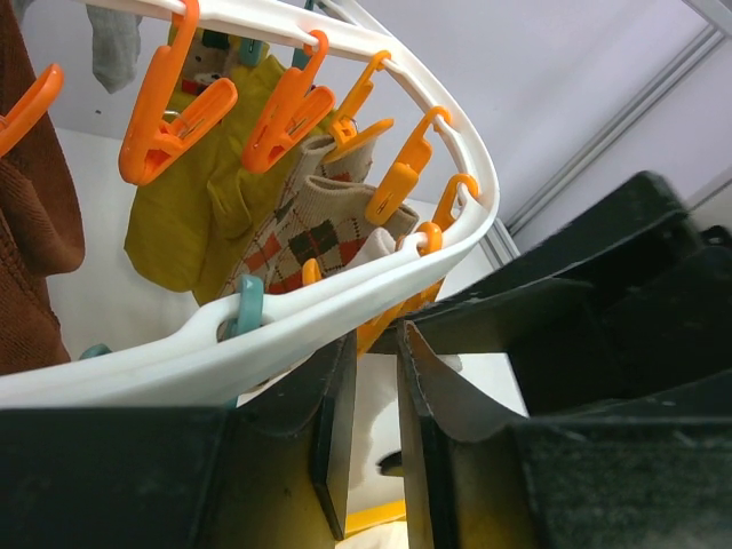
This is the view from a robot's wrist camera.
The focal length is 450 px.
What lateral correction lines the TCP up with the orange clip seen at column 295, row 108? Roughly is fine.
=> Left by 4 cm
What is the projected distance from the fingertips to the orange clip seen at column 295, row 108 along the approach direction? Roughly is fine.
=> 12 cm
